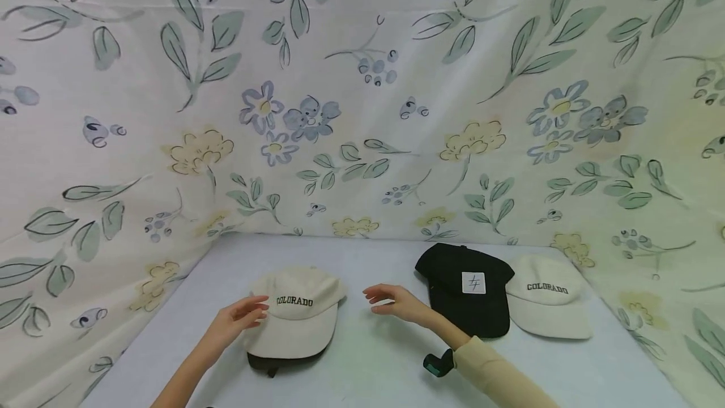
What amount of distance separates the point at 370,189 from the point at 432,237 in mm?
265

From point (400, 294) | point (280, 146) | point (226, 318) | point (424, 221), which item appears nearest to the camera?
point (226, 318)

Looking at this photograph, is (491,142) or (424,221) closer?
(491,142)

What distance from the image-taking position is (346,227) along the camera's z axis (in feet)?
2.493

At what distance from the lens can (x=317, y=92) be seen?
1.667 feet

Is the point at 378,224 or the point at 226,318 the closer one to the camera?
the point at 226,318

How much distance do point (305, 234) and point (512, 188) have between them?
1.905ft

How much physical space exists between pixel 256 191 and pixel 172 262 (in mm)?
256

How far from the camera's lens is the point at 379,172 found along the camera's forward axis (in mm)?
626

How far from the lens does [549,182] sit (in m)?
0.636

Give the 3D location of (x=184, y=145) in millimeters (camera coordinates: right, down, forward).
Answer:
(-350, -129, 520)

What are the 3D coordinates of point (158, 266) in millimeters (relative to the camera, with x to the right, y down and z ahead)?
(-446, 151, 577)

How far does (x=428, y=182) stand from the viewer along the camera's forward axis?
0.640 meters

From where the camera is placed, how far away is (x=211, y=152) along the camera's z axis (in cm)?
54.2

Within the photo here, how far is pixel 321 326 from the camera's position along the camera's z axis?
0.525m

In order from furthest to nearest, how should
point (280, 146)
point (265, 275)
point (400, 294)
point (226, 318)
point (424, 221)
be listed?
point (424, 221) > point (265, 275) > point (280, 146) > point (400, 294) > point (226, 318)

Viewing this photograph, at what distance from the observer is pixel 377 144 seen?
1.895ft

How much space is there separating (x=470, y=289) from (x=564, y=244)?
1.248 ft

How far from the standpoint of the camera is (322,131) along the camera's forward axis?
573 mm

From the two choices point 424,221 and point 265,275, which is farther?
point 424,221

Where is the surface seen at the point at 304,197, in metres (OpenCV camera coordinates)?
(-0.158, -0.020, 0.709)

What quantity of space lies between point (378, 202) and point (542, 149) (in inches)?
15.38

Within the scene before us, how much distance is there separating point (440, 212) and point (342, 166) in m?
0.293
